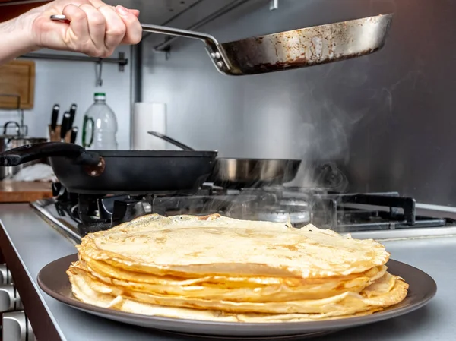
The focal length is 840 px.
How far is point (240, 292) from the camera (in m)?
0.575
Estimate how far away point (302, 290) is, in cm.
57.7
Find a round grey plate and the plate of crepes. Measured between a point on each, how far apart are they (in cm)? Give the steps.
Round grey plate: pixel (242, 330), depth ≈ 55.8 cm
Plate of crepes: pixel (232, 278), depth ≈ 57.8 cm
Difference in the image plane ≈ 3.3 cm
Depth difference = 57.8 − 55.8 = 2.0 cm
Distance = √(difference in the image plane² + depth difference²) = √(3.3² + 2.0²) = 3.9 cm
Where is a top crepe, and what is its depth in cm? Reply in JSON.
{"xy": [229, 248], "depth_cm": 62.5}
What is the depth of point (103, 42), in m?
0.848
